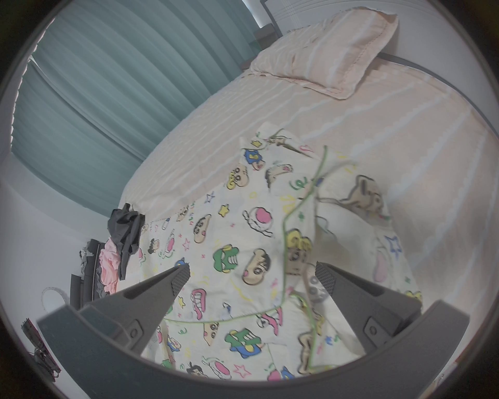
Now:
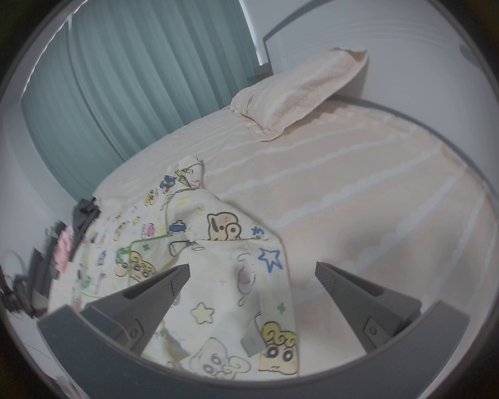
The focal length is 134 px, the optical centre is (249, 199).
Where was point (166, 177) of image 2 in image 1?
[246, 150]
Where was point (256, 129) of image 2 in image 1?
[317, 88]
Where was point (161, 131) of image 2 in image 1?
[172, 121]
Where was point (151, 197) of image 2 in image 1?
[237, 177]
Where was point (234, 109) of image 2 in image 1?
[263, 73]
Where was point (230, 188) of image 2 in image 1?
[349, 149]
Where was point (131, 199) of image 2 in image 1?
[191, 190]
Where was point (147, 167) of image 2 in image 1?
[185, 154]
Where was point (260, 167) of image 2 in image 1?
[362, 125]
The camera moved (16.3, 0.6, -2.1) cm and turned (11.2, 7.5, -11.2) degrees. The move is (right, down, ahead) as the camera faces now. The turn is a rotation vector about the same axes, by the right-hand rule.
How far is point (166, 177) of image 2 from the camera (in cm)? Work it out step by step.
Match in image 1: (246, 150)
Lens distortion: too large to triangulate
Depth by eye ~ 27.2 cm
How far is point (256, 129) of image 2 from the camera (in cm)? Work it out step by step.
Match in image 1: (317, 88)
Lens distortion: too large to triangulate
Depth by eye ~ 34.9 cm
